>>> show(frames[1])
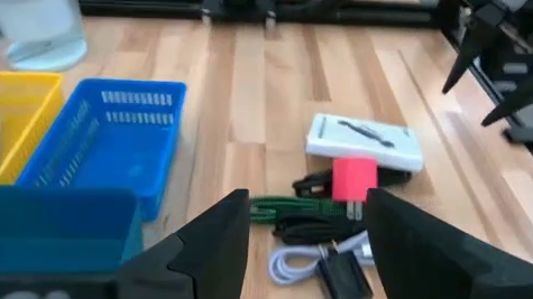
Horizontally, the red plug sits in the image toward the right.
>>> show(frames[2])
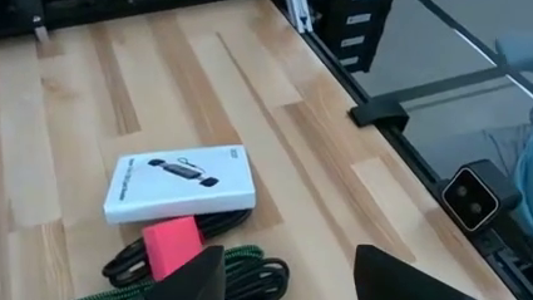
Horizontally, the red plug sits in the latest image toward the left.
